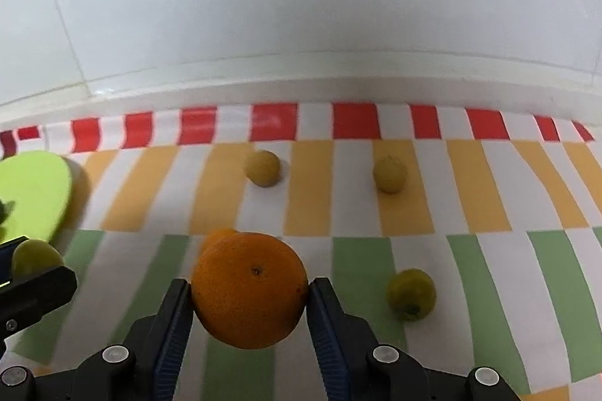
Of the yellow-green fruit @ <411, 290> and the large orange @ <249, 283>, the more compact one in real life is the yellow-green fruit.
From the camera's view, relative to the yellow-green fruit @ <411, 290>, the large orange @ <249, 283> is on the left.
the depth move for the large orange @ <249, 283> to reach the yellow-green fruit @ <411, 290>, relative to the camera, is farther
